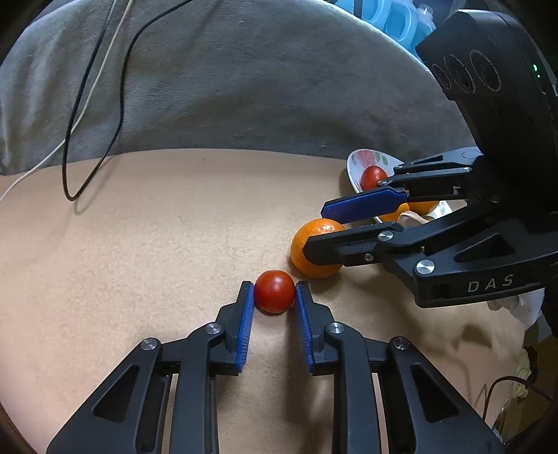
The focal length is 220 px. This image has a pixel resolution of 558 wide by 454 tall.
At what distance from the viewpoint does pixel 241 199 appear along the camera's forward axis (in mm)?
176

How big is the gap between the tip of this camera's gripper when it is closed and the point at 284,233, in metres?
0.049

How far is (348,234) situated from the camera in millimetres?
104

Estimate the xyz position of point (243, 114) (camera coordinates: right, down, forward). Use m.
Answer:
(-0.032, -0.120, 0.193)

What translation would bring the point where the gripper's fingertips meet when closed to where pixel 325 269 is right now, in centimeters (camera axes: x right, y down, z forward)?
(3.3, -1.1, 0.3)

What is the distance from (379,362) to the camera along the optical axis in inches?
2.46

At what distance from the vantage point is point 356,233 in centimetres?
10.1

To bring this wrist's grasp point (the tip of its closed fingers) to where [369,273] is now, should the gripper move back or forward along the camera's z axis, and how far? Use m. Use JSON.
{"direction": "forward", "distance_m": 0.033}

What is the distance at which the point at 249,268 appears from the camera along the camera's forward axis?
0.138m

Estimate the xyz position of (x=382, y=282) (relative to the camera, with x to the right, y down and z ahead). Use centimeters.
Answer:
(9.0, 4.2, 16.1)

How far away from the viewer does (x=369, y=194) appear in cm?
12.8

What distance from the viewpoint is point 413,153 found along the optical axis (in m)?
0.296

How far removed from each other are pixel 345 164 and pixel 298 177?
0.318 feet

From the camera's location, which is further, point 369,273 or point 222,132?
point 222,132

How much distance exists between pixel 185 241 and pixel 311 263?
8.4cm

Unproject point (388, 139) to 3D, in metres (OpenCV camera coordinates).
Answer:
(0.168, -0.136, 0.264)

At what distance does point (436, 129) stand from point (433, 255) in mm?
346

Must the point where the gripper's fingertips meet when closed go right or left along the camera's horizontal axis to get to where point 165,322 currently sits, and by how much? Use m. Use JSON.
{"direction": "left", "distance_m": 0.061}

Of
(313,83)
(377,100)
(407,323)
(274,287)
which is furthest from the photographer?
(377,100)

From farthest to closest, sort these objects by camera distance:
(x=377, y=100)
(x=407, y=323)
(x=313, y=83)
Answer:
1. (x=377, y=100)
2. (x=313, y=83)
3. (x=407, y=323)

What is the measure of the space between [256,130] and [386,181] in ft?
0.489

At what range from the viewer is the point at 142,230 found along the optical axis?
13.1cm

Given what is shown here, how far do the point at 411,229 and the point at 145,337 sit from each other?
5.59 inches

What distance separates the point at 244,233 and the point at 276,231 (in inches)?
0.98

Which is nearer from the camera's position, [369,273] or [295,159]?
[369,273]

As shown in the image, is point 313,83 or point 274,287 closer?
point 274,287

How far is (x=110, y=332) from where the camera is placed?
8.4cm
